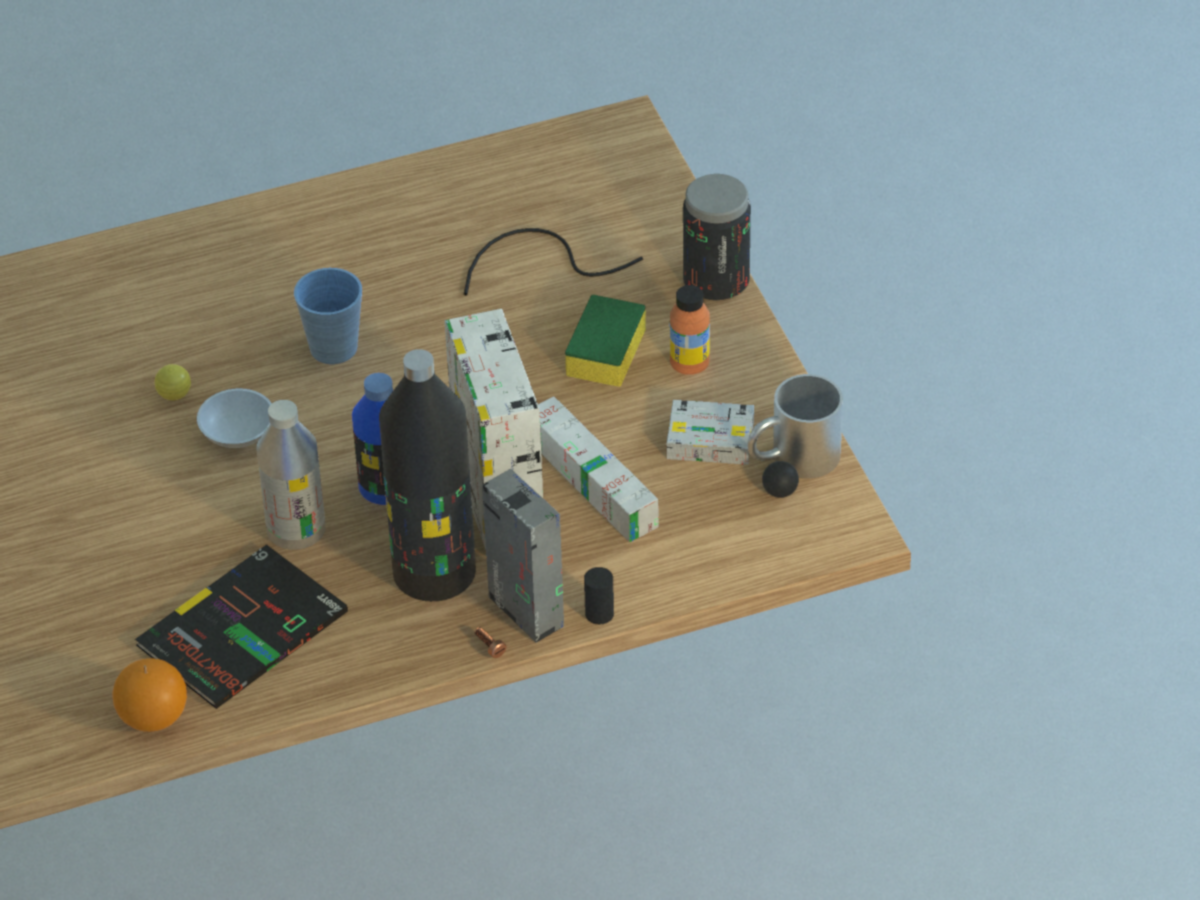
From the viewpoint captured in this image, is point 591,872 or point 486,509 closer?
point 486,509

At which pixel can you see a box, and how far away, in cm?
[523, 555], 370.0 cm

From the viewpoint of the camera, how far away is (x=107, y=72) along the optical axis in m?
5.57

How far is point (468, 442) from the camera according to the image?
12.571 ft

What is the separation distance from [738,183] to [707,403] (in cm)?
26.5

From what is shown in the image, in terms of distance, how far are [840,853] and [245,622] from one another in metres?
1.02

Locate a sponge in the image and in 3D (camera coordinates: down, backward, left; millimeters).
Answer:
(605,340), at (-121, -4037, -6)

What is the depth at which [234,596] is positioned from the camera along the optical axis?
381.9cm

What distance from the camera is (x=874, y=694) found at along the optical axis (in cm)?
467.5

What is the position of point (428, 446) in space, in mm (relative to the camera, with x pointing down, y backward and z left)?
(-4, -3656, 172)

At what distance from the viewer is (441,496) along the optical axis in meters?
3.71

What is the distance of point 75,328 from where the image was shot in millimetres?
4121

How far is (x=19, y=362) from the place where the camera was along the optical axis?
160.81 inches

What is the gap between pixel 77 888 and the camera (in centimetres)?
448.1

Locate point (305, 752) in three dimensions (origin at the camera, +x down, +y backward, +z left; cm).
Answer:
(38.3, -462.5, 37.3)

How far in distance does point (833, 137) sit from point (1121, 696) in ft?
3.74

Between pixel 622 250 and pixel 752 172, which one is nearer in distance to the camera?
pixel 622 250

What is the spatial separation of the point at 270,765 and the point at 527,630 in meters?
0.92

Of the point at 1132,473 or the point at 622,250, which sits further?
the point at 1132,473
